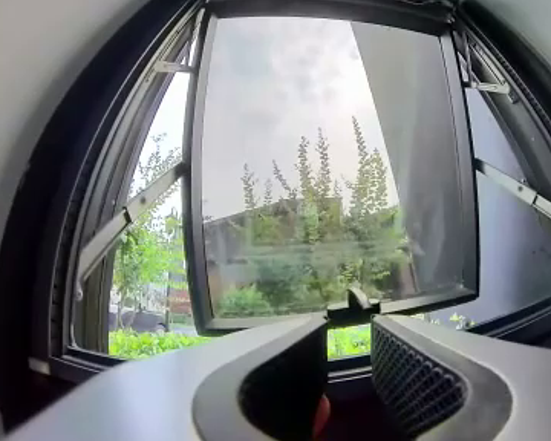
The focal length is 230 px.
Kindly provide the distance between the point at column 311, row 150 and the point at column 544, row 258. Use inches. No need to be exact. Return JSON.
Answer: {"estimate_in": 23}
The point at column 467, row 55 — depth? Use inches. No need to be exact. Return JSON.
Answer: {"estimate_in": 15}
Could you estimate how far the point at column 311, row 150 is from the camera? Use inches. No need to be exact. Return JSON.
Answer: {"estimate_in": 20}
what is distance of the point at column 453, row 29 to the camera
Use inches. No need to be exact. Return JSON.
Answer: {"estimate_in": 15}
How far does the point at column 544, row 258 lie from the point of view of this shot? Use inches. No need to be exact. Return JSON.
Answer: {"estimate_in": 11}
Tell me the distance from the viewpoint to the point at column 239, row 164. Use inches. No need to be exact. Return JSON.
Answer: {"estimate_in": 20}
